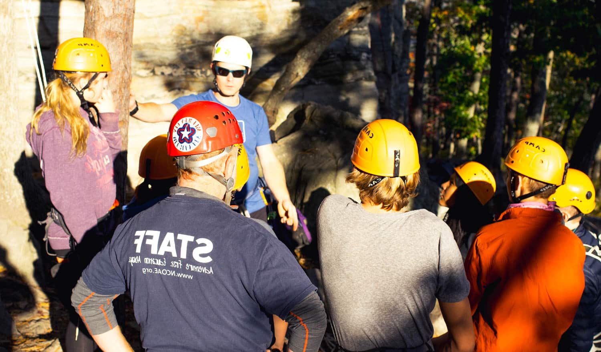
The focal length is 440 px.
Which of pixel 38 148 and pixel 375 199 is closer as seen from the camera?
pixel 375 199

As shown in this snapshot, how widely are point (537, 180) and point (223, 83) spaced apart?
254cm

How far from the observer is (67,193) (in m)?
3.02

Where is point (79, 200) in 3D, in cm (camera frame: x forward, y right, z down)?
(308, -153, 17)

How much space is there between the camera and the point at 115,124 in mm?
3498

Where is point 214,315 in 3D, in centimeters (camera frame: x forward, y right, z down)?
(188, -36, 59)

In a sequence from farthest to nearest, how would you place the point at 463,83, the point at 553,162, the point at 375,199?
the point at 463,83 > the point at 553,162 > the point at 375,199

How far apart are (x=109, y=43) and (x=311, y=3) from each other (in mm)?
6815

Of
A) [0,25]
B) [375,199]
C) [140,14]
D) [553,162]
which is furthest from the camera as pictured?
[140,14]

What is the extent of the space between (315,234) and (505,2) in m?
6.32

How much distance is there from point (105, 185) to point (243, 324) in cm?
201

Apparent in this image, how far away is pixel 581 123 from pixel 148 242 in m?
28.4

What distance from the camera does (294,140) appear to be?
7820 millimetres

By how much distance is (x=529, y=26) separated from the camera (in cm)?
1382

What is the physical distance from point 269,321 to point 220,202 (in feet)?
2.27

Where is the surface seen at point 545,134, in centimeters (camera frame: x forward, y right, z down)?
(2967, 1633, -277)

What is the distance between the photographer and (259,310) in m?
1.98

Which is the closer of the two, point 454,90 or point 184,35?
point 184,35

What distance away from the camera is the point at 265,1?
31.3 feet

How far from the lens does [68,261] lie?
3.24 metres

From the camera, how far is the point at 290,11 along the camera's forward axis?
9.66 m

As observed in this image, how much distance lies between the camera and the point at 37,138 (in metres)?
3.07

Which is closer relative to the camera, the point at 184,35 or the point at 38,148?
the point at 38,148
